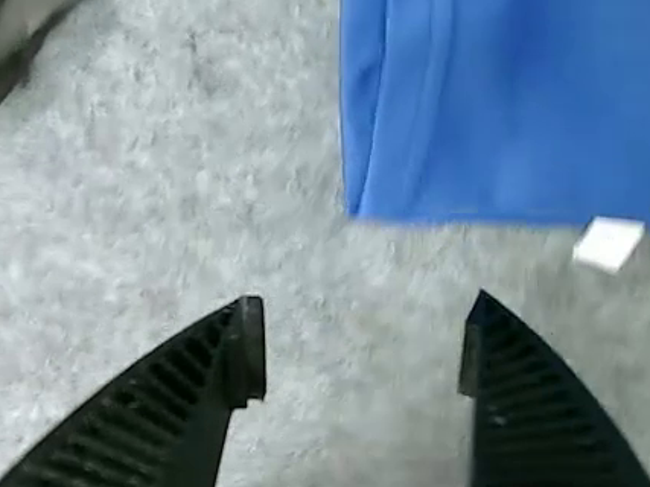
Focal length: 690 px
The 3D distance between the surface at (356,286) and the small white tag located at (608,244) comes to 7.3 cm.
Along the camera's viewing axis, the small white tag located at (608,244) is 20.4 cm out.
The direct distance between the surface at (273,300) and the surface at (592,107) works out to 10.4 cm.
The surface at (356,286) sits 21.0 cm from the camera.
